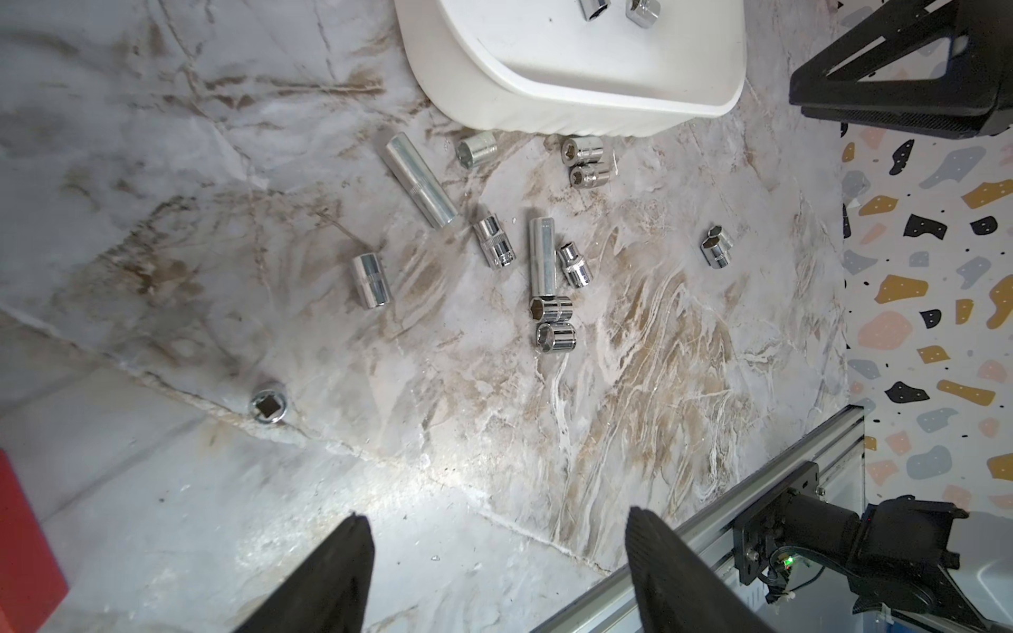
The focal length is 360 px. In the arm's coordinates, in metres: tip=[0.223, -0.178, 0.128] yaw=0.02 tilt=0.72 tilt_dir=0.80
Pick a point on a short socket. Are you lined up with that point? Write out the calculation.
Short socket: pixel (582, 150)
Going straight down, the gripper lands at: (387, 431)
Offset right in the image ≈ 0.122 m
Offset up in the image ≈ 0.166 m
Image right, in the arm's axes = (cos(yaw), sin(yaw)) = (cos(0.02), sin(0.02)) = (1.000, 0.020)
Image up, in the arm's axes = (-sin(yaw), cos(yaw)) = (-0.020, 1.000)
Move = offset right · image right + offset up · image up = 0.122 · (1.000, 0.020) + 0.166 · (-0.020, 1.000) = (0.119, 0.168) m
New position = tip + move = (0.223, -0.178) + (0.119, 0.168) = (0.342, -0.010) m
Length of the move = √(0.119² + 0.168²) = 0.206 m
Lined up (within 0.02 m)? 0.206 ≥ 0.02, so no
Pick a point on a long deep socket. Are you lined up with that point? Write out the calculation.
Long deep socket: pixel (399, 152)
Going straight down, the gripper lands at: (387, 431)
Offset right in the image ≈ 0.000 m
Offset up in the image ≈ 0.136 m
Image right, in the arm's axes = (cos(yaw), sin(yaw)) = (cos(0.02), sin(0.02)) = (1.000, 0.020)
Image up, in the arm's axes = (-sin(yaw), cos(yaw)) = (-0.020, 1.000)
Move = offset right · image right + offset up · image up = 0.000 · (1.000, 0.020) + 0.136 · (-0.020, 1.000) = (-0.003, 0.136) m
New position = tip + move = (0.223, -0.178) + (-0.003, 0.136) = (0.220, -0.042) m
Length of the move = √((-0.003)² + 0.136²) = 0.136 m
Lined up (within 0.02 m)? 0.136 ≥ 0.02, so no
